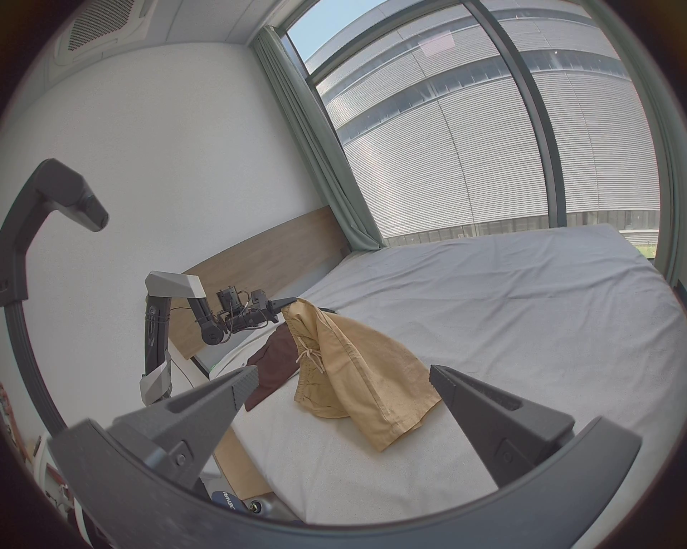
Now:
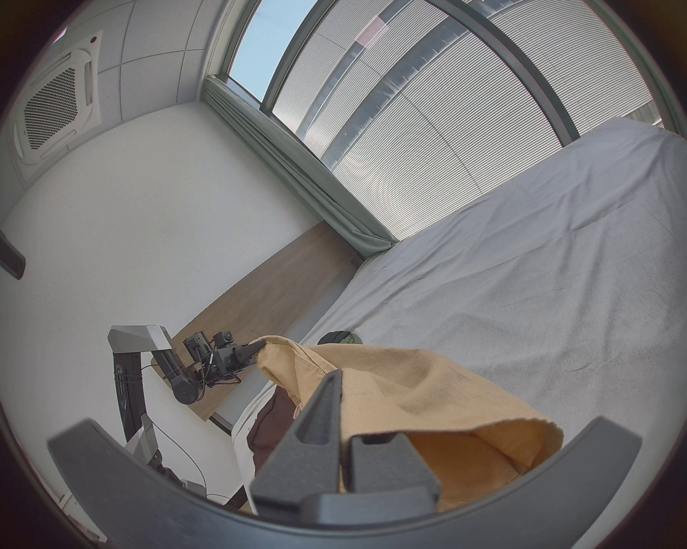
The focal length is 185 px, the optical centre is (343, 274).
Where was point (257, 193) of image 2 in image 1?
[277, 161]
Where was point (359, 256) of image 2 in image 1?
[349, 247]
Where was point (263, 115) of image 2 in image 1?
[306, 87]
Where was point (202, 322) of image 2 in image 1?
[202, 270]
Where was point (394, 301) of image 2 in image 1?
[373, 298]
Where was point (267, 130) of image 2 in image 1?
[305, 104]
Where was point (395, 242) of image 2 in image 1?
[383, 247]
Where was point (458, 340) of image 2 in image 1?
[411, 337]
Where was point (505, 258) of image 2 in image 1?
[458, 297]
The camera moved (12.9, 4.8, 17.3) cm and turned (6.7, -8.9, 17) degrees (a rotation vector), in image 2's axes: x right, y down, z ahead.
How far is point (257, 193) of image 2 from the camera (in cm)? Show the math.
Match in image 1: (277, 161)
Lens distortion: too large to triangulate
Depth ~ 128.0 cm
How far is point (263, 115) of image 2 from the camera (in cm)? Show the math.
Match in image 1: (306, 87)
Lens distortion: too large to triangulate
Depth ~ 113.5 cm
